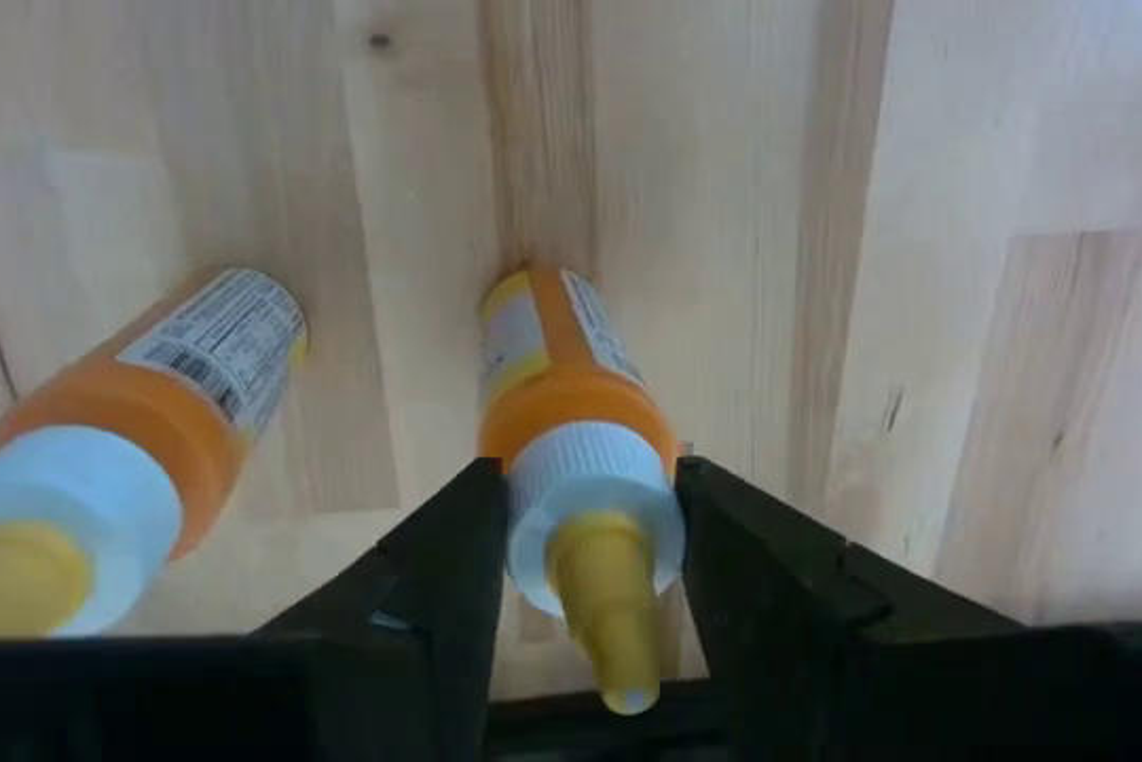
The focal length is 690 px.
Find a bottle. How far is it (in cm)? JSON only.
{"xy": [91, 496], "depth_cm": 9.0}
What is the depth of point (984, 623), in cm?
6.2
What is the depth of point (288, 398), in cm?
18.4
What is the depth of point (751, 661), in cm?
8.3
